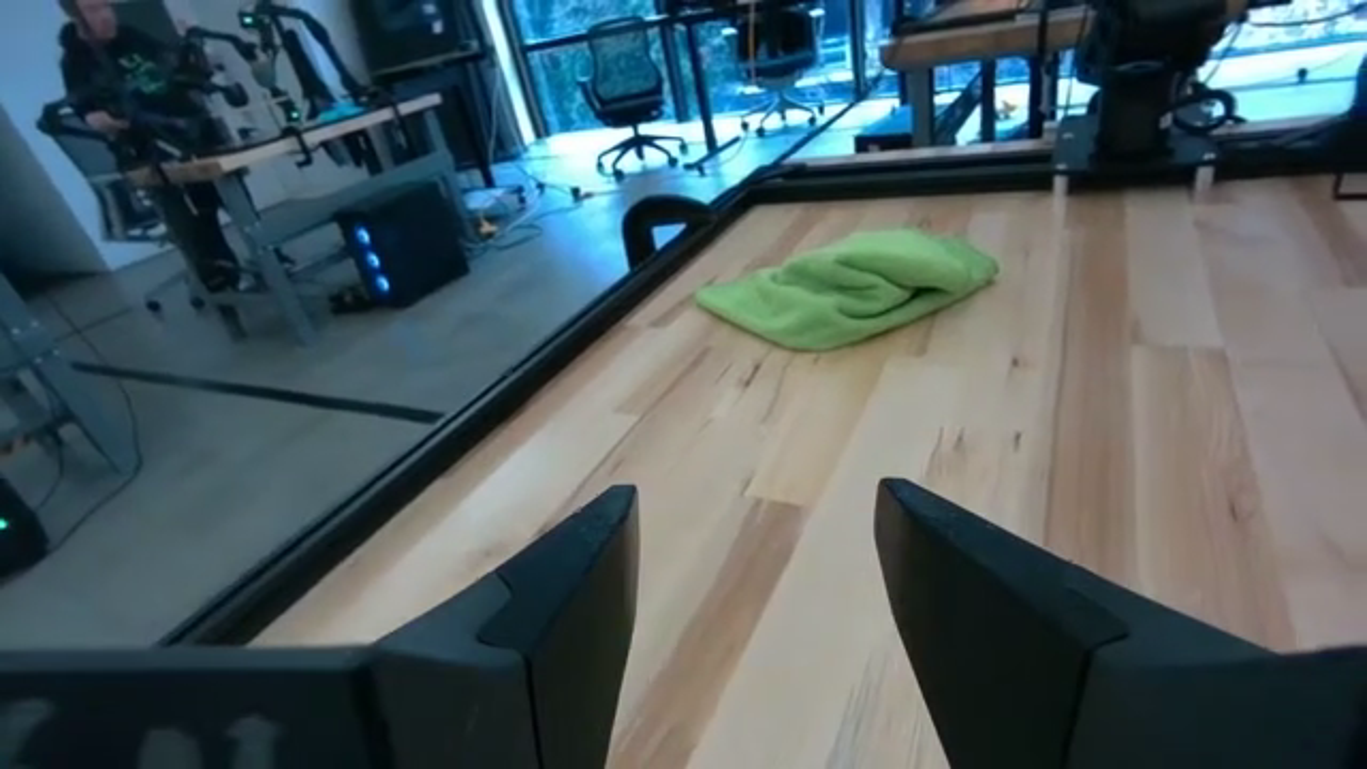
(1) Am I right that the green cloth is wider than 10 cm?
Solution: No.
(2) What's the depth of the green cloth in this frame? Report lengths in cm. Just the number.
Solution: 45.4
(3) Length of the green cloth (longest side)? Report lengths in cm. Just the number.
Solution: 17.5
